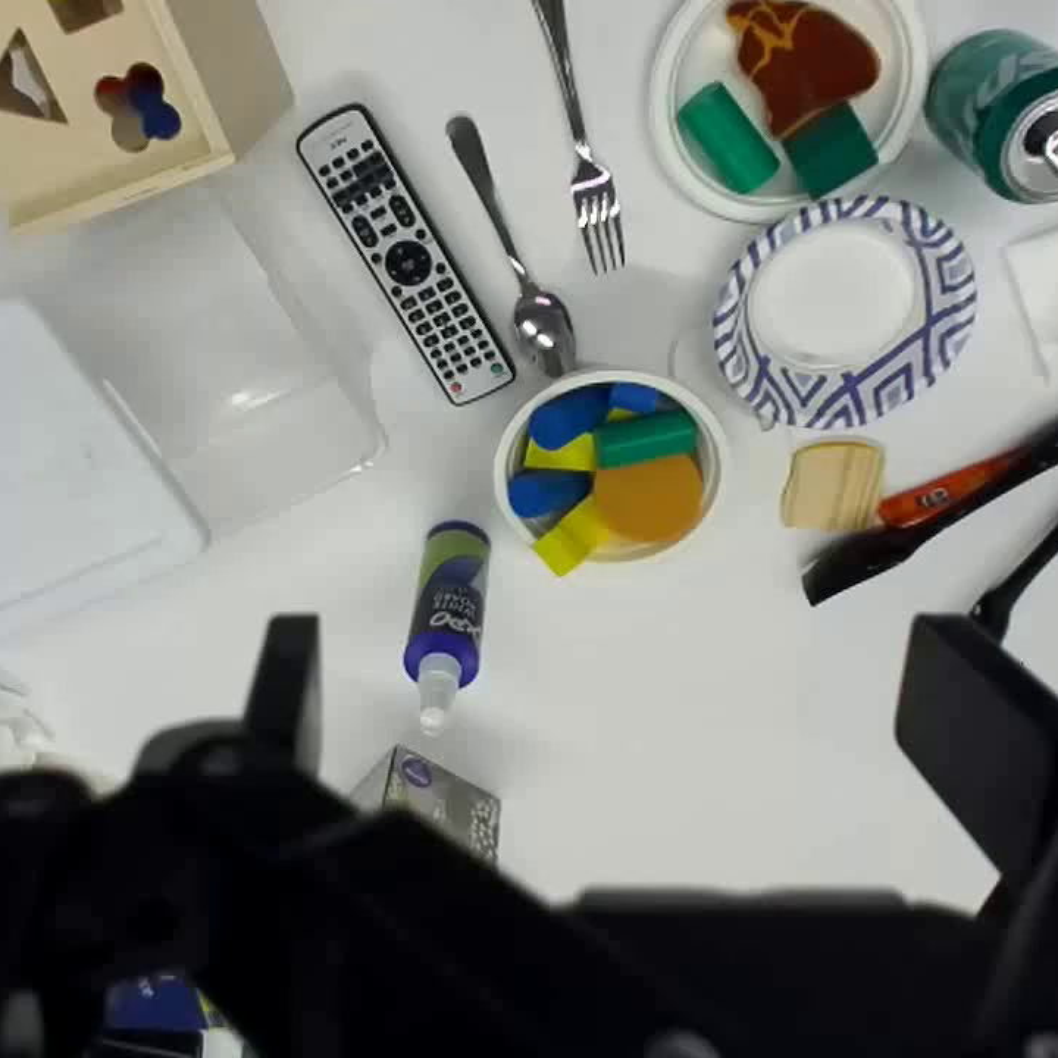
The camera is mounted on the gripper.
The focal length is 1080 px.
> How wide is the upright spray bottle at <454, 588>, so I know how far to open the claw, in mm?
Around 48 mm.
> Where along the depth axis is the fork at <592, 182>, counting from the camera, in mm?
Around 662 mm.
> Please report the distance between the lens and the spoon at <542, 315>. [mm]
Around 706 mm.
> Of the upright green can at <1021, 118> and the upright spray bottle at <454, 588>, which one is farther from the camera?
The upright spray bottle.
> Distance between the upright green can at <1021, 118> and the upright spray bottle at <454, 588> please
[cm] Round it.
Around 42 cm.
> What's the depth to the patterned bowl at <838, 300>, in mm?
Around 686 mm.
